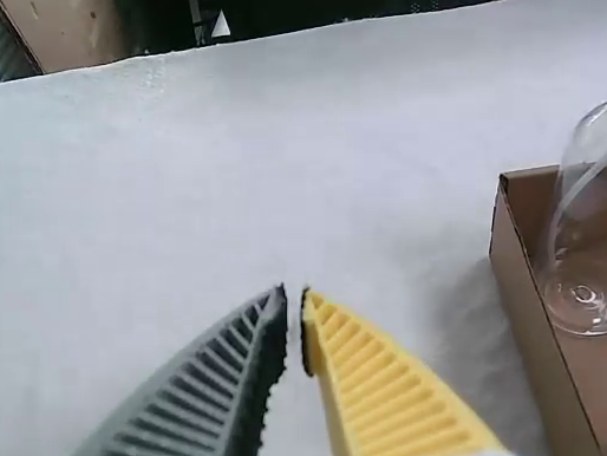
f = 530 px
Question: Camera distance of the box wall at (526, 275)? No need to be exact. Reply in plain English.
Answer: Looking through the camera, the box wall at (526, 275) is about 19 cm away.

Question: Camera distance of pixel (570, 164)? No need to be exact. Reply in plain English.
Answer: Looking through the camera, pixel (570, 164) is about 17 cm away.

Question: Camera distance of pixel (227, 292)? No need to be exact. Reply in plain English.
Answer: Looking through the camera, pixel (227, 292) is about 26 cm away.

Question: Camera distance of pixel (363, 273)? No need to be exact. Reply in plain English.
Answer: Looking through the camera, pixel (363, 273) is about 26 cm away.

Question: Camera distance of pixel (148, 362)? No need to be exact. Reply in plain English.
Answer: Looking through the camera, pixel (148, 362) is about 24 cm away.

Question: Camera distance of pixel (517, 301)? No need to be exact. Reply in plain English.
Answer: Looking through the camera, pixel (517, 301) is about 20 cm away.

